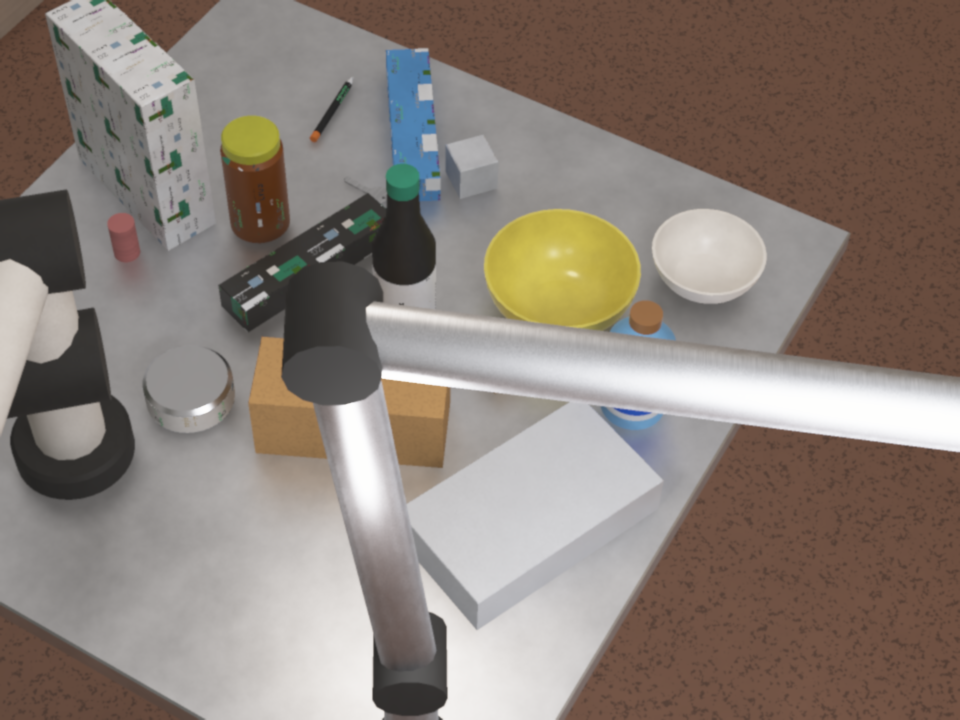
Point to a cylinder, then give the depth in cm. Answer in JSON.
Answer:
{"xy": [123, 237], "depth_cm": 173.0}

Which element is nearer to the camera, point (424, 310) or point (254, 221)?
point (424, 310)

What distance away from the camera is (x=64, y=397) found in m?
1.48

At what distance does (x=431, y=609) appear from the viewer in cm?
152.2

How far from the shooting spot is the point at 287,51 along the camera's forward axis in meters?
1.96

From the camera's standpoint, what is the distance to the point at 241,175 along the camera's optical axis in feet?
5.55

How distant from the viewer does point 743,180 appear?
2829 millimetres

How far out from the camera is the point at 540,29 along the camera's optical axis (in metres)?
3.04

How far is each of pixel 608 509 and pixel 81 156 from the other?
0.71 meters

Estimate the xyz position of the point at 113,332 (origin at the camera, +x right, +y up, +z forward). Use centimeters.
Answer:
(-36.4, 2.7, 170.4)

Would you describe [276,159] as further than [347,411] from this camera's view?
Yes

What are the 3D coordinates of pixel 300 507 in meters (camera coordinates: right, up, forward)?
(-0.166, -0.136, 1.584)

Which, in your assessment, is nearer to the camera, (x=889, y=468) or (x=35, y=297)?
(x=35, y=297)

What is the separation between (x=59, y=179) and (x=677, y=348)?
1.05 metres

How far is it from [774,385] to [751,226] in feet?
2.67

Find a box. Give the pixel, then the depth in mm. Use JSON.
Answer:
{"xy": [316, 244], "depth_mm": 1734}

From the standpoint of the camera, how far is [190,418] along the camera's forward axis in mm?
1609

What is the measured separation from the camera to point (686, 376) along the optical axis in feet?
3.14

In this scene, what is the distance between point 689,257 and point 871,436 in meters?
0.82
